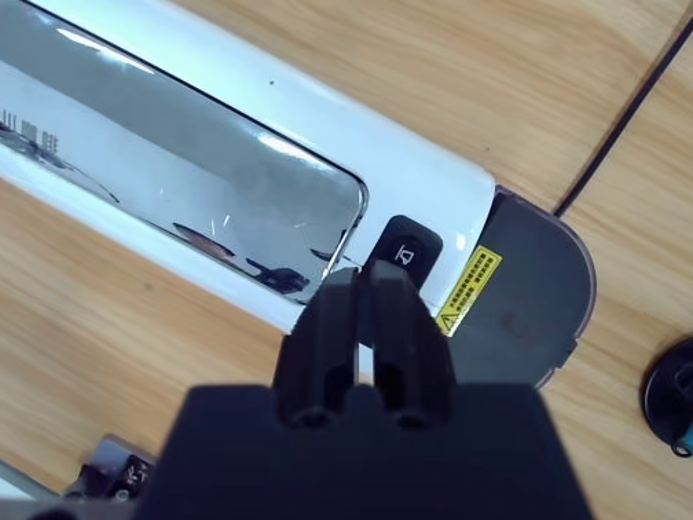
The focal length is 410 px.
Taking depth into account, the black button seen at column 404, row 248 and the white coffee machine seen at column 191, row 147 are 3.1 in apart.
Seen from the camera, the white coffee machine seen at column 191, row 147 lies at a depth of 5.6 in.
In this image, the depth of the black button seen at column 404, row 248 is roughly 5.3 in.
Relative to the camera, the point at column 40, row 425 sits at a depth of 17.3 in.
